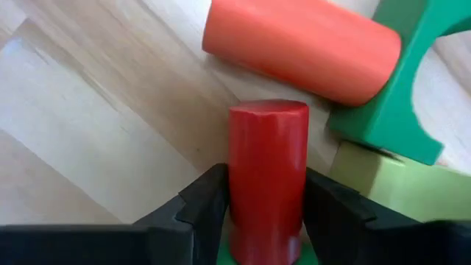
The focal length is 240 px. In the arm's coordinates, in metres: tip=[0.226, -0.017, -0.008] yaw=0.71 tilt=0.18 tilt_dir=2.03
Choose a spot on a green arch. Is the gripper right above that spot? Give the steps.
Green arch: at (410, 80)
Spot straight below the gripper: (262, 174)
Gap right in the image ≈ 0.045 m
Gap up in the image ≈ 0.042 m
Image right, in the arm's axes = (cos(yaw), sin(yaw)) = (cos(0.71), sin(0.71)) = (0.758, 0.652)
Image up, in the arm's axes = (-sin(yaw), cos(yaw)) = (-0.652, 0.758)
Move = gap right × image right + gap up × image up = 0.045 × (0.758, 0.652) + 0.042 × (-0.652, 0.758) = (0.007, 0.061) m
New position = tip + move = (0.226, -0.017) + (0.007, 0.061) = (0.233, 0.044) m
Length of the move = √(0.007² + 0.061²) = 0.061 m
Lined up (within 0.02 m)? 0.061 ≥ 0.02, so no
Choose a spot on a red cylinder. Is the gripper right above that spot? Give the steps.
Red cylinder: at (266, 169)
Spot straight below the gripper: (262, 174)
Gap right in the image ≈ -0.002 m
Gap up in the image ≈ 0.011 m
Image right, in the arm's axes = (cos(yaw), sin(yaw)) = (cos(0.71), sin(0.71)) = (0.758, 0.652)
Image up, in the arm's axes = (-sin(yaw), cos(yaw)) = (-0.652, 0.758)
Move = gap right × image right + gap up × image up = -0.002 × (0.758, 0.652) + 0.011 × (-0.652, 0.758) = (-0.009, 0.007) m
New position = tip + move = (0.226, -0.017) + (-0.009, 0.007) = (0.217, -0.010) m
Length of the move = √((-0.009)² + 0.007²) = 0.011 m
Lined up (within 0.02 m)? 0.011 < 0.02, so yes
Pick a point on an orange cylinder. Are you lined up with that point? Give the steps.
Orange cylinder: at (302, 47)
Spot straight below the gripper: (262, 174)
Gap right in the image ≈ 0.008 m
Gap up in the image ≈ 0.050 m
Image right, in the arm's axes = (cos(yaw), sin(yaw)) = (cos(0.71), sin(0.71)) = (0.758, 0.652)
Image up, in the arm's axes = (-sin(yaw), cos(yaw)) = (-0.652, 0.758)
Move = gap right × image right + gap up × image up = 0.008 × (0.758, 0.652) + 0.050 × (-0.652, 0.758) = (-0.027, 0.043) m
New position = tip + move = (0.226, -0.017) + (-0.027, 0.043) = (0.199, 0.026) m
Length of the move = √((-0.027)² + 0.043²) = 0.051 m
Lined up (within 0.02 m)? 0.051 ≥ 0.02, so no
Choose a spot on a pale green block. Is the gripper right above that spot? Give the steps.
Pale green block: at (401, 187)
Spot straight below the gripper: (262, 174)
Gap right in the image ≈ 0.047 m
Gap up in the image ≈ 0.003 m
Image right, in the arm's axes = (cos(yaw), sin(yaw)) = (cos(0.71), sin(0.71)) = (0.758, 0.652)
Image up, in the arm's axes = (-sin(yaw), cos(yaw)) = (-0.652, 0.758)
Move = gap right × image right + gap up × image up = 0.047 × (0.758, 0.652) + 0.003 × (-0.652, 0.758) = (0.034, 0.033) m
New position = tip + move = (0.226, -0.017) + (0.034, 0.033) = (0.260, 0.016) m
Length of the move = √(0.034² + 0.033²) = 0.047 m
Lined up (within 0.02 m)? 0.047 ≥ 0.02, so no
